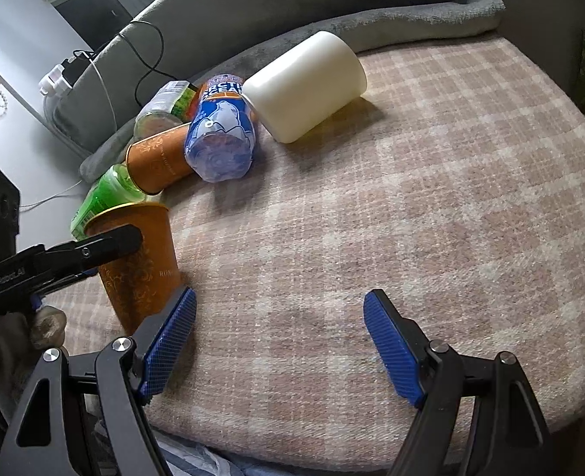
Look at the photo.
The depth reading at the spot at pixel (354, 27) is 9 inches.
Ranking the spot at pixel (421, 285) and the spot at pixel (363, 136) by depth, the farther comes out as the spot at pixel (363, 136).
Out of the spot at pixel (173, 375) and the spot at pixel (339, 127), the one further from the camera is the spot at pixel (339, 127).
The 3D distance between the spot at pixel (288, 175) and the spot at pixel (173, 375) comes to 8 inches.
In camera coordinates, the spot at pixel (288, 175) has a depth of 9 inches.
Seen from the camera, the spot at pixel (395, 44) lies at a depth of 10 inches.
